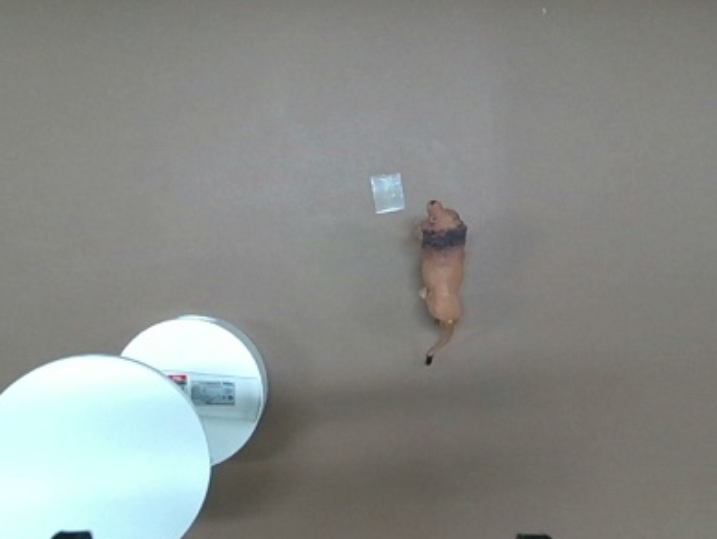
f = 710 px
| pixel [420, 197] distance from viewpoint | 580 millimetres |
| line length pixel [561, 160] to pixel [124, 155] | 353 millimetres |
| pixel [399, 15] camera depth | 574 millimetres |
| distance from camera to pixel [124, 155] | 567 millimetres |
